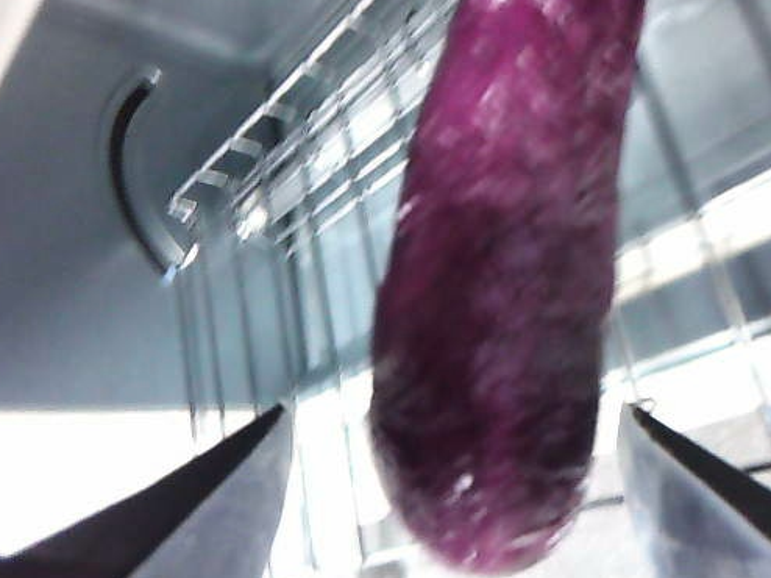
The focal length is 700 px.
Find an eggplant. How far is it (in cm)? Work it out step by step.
Location: (518, 249)
Endpoints: (397, 221), (615, 249)
Size in the image = √((615 − 397)² + (249 − 221)²) = 220 px
True size ≈ 3.8 cm
Distance = focal length × true size ÷ size in the image = 700 × 3.8 ÷ 220 = 12.1 cm
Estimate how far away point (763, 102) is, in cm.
19.9
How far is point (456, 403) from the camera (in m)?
0.108
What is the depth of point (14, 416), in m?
0.227
